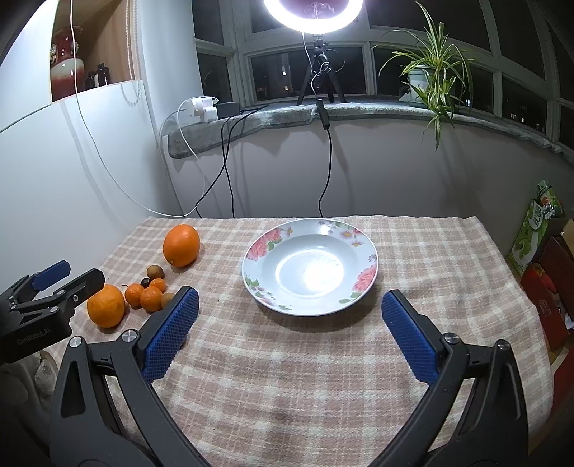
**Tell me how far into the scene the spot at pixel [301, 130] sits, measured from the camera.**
47.5 cm

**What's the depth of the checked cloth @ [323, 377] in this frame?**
17.8 cm

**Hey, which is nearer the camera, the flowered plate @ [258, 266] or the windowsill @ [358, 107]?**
the flowered plate

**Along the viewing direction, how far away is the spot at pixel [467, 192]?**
45.1 cm

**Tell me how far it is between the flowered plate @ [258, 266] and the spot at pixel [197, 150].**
41.6 cm

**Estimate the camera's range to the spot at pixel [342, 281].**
27.0 cm

